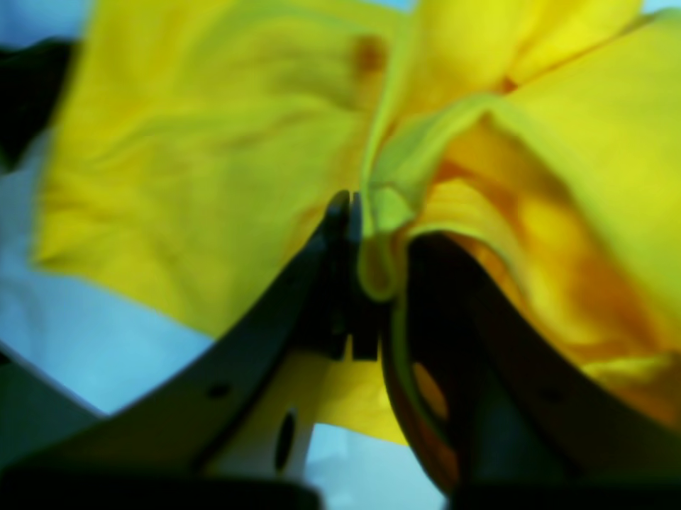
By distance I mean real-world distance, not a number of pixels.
The point at column 54, row 83 and the point at column 314, row 266 are 234 millimeters apart.
The straight-line distance between the point at column 360, row 460 and the point at column 137, row 307 is 178 millimeters.
Between the point at column 137, row 307 and the point at column 360, row 460, the one that lies farther from the camera is the point at column 137, row 307.
From the camera's viewpoint, the closer of the point at column 233, row 127 and the point at column 551, row 41 is the point at column 551, row 41.
Looking through the camera, the point at column 54, row 83 is about 235 millimeters away.
The distance between the lens and the point at column 343, row 460 is 239 millimeters.
The estimated depth of the point at column 314, row 266 from the camera is 89 millimeters.
